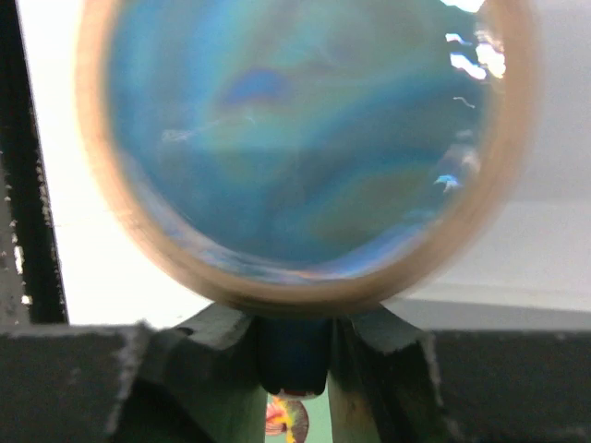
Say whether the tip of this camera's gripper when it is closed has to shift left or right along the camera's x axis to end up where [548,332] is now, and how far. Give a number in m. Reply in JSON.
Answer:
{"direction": "right", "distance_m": 0.025}

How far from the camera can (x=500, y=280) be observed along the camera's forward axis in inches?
7.10

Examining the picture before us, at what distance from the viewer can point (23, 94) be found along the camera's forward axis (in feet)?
0.60

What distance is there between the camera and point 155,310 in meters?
0.20

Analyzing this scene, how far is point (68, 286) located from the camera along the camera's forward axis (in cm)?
20.3

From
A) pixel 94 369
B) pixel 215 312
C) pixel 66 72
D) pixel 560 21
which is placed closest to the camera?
pixel 94 369

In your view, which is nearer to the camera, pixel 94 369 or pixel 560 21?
pixel 94 369

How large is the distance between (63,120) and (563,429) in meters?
0.22

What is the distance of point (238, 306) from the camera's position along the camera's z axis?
0.09 m

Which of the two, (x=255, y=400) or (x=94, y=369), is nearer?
(x=94, y=369)

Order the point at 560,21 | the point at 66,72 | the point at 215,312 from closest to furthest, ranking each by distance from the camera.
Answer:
the point at 215,312 < the point at 560,21 < the point at 66,72

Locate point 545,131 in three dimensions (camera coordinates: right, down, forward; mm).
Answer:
(113, -42, 164)

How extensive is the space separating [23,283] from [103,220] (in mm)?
64

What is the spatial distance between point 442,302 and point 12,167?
23.5cm

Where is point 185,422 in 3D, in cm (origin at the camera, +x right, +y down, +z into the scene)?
(-1.6, 2.8, 5.0)

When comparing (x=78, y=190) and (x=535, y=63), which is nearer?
(x=535, y=63)

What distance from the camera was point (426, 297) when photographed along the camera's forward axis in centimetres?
18.5

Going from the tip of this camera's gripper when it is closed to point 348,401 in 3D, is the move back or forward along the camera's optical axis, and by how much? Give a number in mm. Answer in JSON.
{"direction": "back", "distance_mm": 73}

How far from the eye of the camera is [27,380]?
32 millimetres

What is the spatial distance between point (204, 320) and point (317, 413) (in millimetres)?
151

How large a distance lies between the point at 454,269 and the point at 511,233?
0.03m

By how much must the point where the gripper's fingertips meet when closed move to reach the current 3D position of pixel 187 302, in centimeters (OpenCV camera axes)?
(-6.0, 2.6, 4.8)

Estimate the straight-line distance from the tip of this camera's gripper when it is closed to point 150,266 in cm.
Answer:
9.3

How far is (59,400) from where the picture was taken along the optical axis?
0.03 m

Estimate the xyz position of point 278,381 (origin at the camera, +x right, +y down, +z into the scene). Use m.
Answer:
(-0.006, 0.045, 0.102)

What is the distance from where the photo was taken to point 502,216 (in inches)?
6.84

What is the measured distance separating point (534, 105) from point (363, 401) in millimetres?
163
